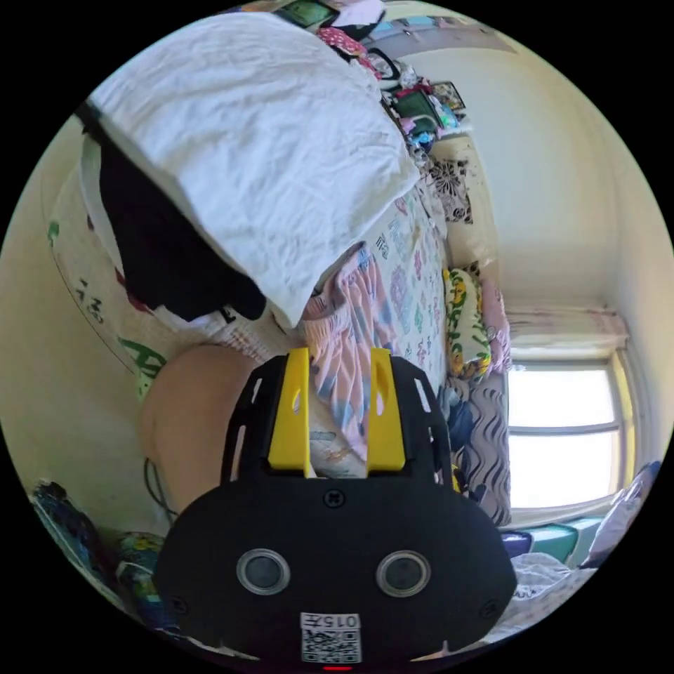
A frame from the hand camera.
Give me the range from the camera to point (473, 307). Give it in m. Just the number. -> 1.557
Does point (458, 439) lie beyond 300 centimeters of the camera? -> No.
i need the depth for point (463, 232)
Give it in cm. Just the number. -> 186.5
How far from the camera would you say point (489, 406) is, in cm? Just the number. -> 135.6
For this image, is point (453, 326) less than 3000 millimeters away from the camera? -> Yes.
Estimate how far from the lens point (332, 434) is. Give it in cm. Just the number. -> 35.0
